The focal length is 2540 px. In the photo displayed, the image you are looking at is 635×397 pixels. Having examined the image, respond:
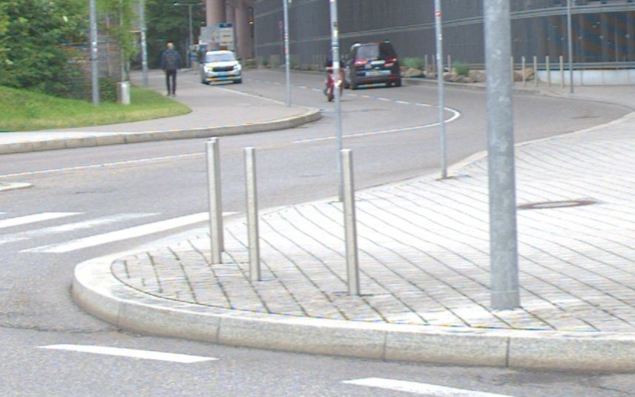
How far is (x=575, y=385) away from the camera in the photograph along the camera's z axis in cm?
1283

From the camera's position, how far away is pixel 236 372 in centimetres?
1386

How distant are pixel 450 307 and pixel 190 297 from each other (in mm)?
2235

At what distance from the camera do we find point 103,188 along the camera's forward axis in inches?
1261

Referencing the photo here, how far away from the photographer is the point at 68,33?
6703 centimetres

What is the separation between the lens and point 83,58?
6747 centimetres

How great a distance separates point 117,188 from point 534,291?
1767cm

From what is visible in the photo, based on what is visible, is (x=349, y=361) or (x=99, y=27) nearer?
(x=349, y=361)

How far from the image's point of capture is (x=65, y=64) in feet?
219

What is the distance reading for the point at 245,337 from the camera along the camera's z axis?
49.9 ft

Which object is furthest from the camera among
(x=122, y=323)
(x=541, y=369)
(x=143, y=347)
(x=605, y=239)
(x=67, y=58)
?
(x=67, y=58)

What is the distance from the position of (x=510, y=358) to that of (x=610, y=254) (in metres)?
4.92

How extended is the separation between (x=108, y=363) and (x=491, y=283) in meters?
3.16

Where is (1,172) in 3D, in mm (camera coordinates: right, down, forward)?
(-4481, -362, 36161)

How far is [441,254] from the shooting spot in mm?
18996

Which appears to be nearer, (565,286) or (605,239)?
(565,286)

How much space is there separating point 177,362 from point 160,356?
1.73 feet

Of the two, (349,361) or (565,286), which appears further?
(565,286)

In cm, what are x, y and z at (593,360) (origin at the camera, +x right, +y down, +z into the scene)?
(143, 83, 1318)

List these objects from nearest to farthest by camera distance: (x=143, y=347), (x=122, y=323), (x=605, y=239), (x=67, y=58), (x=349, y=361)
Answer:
(x=349, y=361), (x=143, y=347), (x=122, y=323), (x=605, y=239), (x=67, y=58)

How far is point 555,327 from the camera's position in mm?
13951

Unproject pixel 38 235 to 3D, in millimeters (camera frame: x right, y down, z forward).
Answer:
(-2703, 355, 24726)

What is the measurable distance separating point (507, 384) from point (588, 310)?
166 cm
